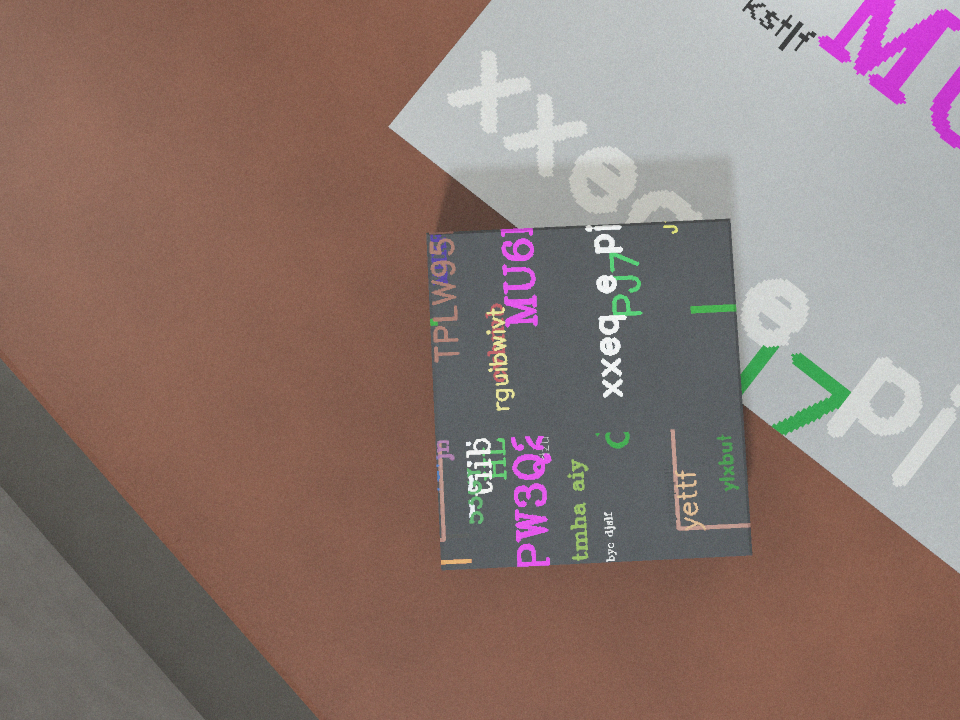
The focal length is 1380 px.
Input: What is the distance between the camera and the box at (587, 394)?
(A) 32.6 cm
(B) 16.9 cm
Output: A
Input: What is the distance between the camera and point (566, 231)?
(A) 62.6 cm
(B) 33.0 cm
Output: B
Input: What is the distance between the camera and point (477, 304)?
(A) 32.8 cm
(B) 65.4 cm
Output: A
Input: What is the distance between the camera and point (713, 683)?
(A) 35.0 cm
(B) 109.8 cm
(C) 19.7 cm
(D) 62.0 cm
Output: A
